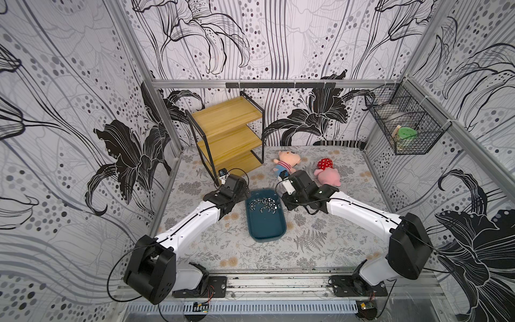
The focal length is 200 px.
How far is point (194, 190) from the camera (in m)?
1.037
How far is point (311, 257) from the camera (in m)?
0.826
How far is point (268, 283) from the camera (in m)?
0.765
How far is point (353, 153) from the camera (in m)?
1.204
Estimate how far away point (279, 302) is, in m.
0.724
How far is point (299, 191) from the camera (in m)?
0.672
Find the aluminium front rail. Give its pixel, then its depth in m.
(249, 286), 0.768 m
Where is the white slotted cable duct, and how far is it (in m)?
(169, 306), 0.719 m
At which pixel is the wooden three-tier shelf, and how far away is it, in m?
(229, 134), 1.071 m
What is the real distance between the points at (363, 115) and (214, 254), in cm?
105.7
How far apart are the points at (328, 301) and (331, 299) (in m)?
0.011
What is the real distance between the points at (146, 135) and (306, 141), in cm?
89.1
